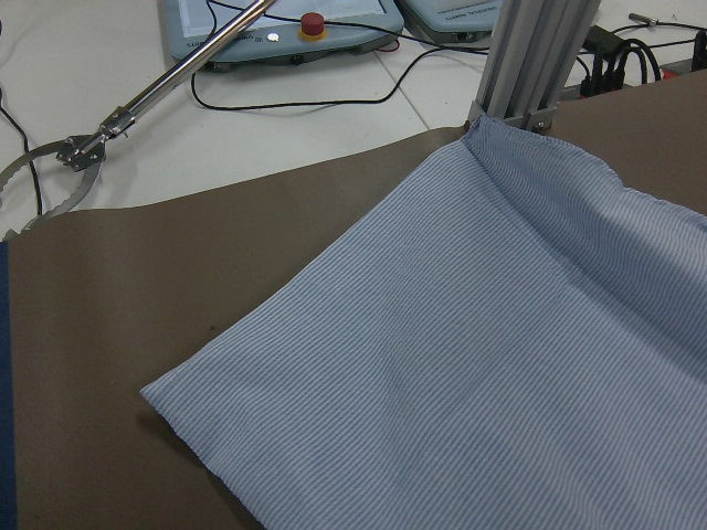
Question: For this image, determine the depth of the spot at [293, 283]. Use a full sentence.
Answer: The distance from the camera to the spot at [293, 283] is 13.2 in.

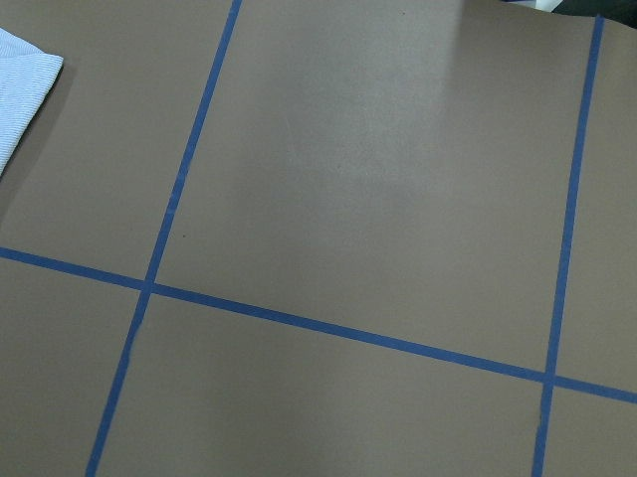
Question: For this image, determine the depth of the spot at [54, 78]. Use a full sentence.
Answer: The distance from the camera to the spot at [54, 78] is 19.3 in.

